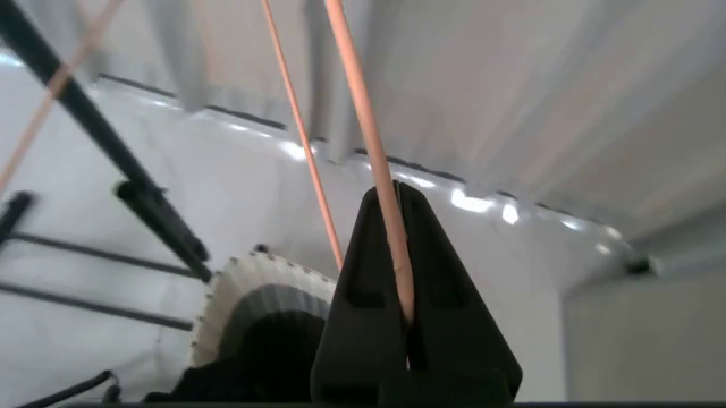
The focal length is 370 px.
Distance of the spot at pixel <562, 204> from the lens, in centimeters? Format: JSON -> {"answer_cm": 131.9}
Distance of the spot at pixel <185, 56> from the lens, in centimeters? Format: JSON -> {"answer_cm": 114.0}
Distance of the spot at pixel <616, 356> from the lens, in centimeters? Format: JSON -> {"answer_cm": 98.6}
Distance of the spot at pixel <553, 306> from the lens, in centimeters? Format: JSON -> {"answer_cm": 121.4}
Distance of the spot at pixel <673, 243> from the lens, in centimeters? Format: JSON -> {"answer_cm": 114.3}
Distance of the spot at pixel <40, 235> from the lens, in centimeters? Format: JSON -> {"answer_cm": 106.8}
